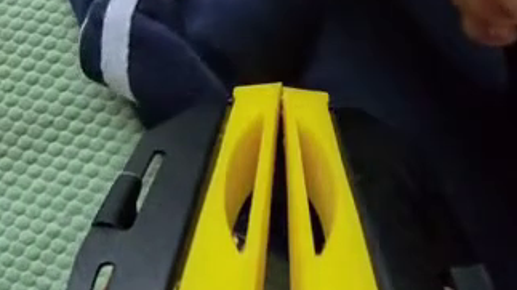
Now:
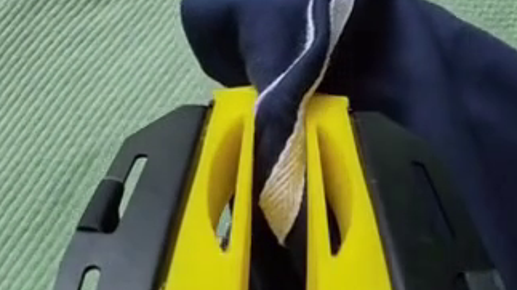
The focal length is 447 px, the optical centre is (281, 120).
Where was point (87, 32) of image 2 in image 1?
out of view
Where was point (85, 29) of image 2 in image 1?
out of view
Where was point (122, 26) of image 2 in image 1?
out of view
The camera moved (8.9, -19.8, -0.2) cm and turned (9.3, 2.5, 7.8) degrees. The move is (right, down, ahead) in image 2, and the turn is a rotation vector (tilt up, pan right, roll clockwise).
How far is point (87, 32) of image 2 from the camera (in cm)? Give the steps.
Same point in image 1: out of view, so can't triangulate
Depth by eye ≈ 33.5 cm
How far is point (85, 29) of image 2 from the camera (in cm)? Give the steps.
Same point in image 1: out of view, so can't triangulate
Depth by eye ≈ 33.6 cm
